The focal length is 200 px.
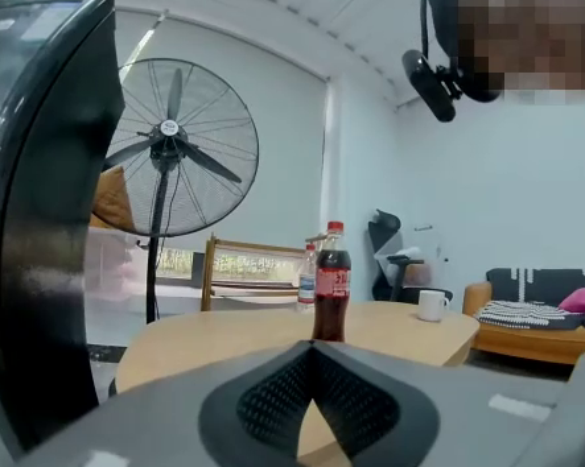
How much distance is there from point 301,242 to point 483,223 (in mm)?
1633

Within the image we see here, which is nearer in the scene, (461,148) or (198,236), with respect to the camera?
(198,236)

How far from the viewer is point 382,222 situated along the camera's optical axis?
1699 mm

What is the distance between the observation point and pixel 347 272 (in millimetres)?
317

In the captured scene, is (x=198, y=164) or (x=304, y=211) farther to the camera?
(x=304, y=211)

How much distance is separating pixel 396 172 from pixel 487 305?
158.4 cm

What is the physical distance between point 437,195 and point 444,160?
0.400 meters

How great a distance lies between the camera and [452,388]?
4.4 centimetres

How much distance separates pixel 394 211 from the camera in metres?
1.878

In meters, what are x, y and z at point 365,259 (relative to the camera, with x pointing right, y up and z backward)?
(0.619, -0.219, -1.621)

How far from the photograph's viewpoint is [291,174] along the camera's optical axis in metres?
1.575

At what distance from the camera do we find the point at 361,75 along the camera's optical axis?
1831 mm

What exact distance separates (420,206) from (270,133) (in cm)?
165.0

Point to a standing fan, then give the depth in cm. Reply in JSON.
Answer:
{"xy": [171, 152], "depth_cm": 69.1}

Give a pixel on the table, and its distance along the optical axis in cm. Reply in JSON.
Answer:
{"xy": [217, 335], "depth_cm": 37.8}

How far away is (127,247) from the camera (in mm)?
790

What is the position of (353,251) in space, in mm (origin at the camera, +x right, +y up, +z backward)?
(492, -144, -1562)

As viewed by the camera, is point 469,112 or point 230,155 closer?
point 230,155

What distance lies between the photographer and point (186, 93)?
2.375 ft
